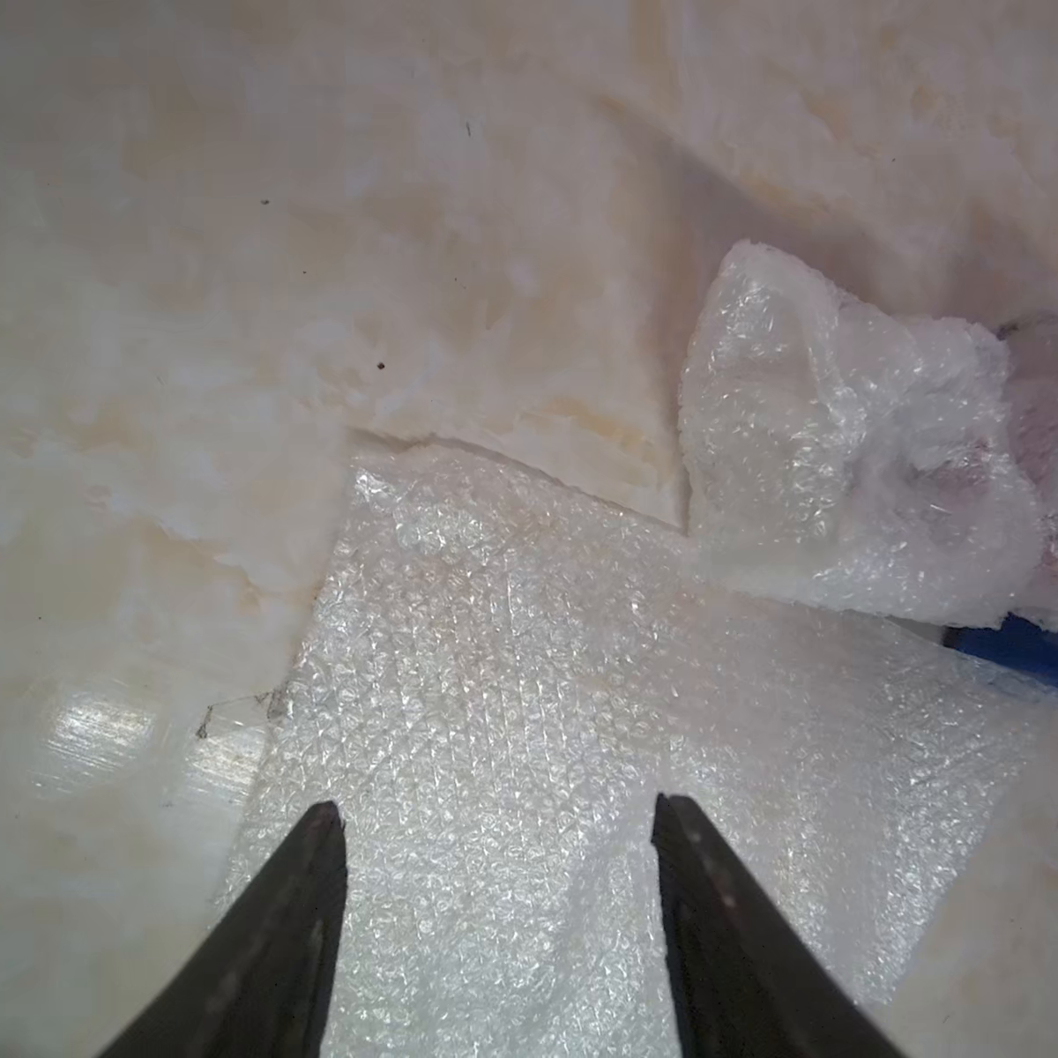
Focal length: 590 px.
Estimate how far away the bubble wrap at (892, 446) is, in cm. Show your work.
True size: about 13.6 cm
Endpoints: (680, 404), (1020, 472)
Size in the image = sqrt((1020 - 680)^2 + (472 - 404)^2) = 347 px
Depth = focal length * true size / size in the image = 590 * 13.6 / 347 = 23.1 cm
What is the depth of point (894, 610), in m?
0.245
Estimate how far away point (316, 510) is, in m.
0.240
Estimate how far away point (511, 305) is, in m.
0.259
